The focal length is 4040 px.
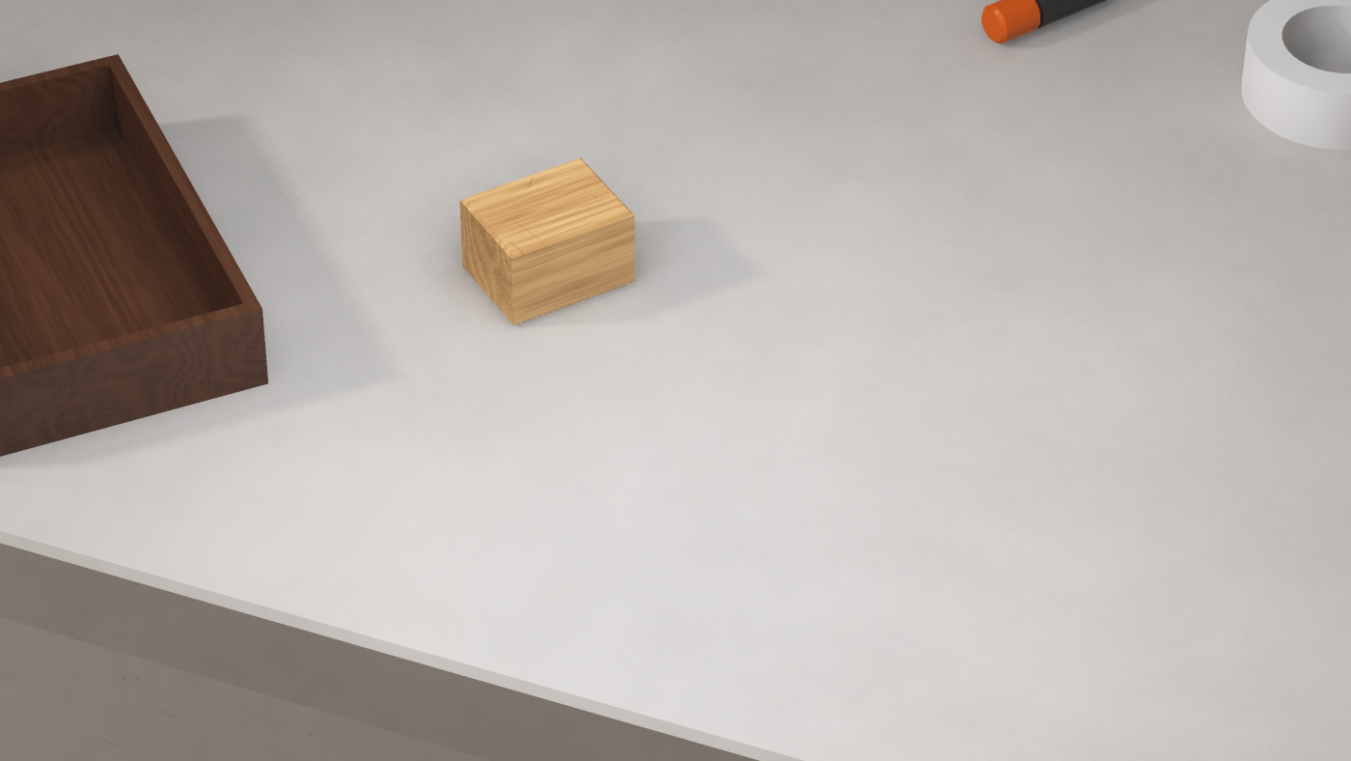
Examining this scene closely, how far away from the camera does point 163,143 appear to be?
106.2cm

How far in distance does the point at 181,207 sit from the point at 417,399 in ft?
0.278

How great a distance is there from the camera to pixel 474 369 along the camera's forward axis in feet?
3.381

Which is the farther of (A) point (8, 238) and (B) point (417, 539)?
(A) point (8, 238)

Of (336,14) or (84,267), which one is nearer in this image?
(84,267)

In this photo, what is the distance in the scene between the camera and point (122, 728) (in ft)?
6.436

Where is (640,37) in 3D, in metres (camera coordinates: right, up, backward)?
(-0.010, 0.097, -1.141)

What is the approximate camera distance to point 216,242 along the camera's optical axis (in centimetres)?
103.0

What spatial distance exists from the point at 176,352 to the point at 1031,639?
0.225 meters

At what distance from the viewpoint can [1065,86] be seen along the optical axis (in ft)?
3.689

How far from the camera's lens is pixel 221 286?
1.030 meters

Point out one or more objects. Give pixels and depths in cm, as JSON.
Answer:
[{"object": "block", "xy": [547, 240], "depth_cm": 103.3}]

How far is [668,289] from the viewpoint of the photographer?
41.56 inches

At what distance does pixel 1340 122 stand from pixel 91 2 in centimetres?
35.4

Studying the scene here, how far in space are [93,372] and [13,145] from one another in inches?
4.55

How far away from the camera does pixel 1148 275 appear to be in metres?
1.061

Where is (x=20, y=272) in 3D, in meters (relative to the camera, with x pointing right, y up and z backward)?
(-0.171, 0.028, -1.055)
